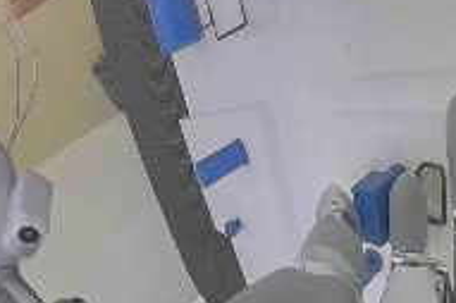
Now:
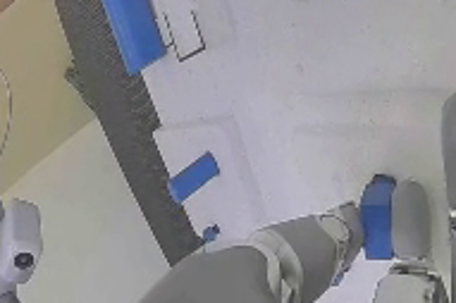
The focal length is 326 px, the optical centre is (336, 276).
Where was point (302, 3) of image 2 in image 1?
out of view
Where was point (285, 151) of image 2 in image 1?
[322, 140]
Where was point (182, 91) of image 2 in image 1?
[215, 74]
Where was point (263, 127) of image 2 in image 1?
[300, 114]
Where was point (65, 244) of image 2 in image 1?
[81, 235]
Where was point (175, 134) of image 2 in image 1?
[203, 120]
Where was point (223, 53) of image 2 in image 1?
[264, 33]
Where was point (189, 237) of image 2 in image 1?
[206, 231]
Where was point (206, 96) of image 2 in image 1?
[240, 82]
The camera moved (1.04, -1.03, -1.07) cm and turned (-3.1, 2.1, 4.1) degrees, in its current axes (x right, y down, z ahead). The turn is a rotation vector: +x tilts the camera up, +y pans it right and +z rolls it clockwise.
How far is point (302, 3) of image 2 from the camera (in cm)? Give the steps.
Match in image 1: out of view, so can't triangulate
Depth: about 10.9 cm
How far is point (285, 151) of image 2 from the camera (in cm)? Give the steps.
Match in image 1: (322, 140)
Lens distortion: too large to triangulate
Depth: about 17.3 cm
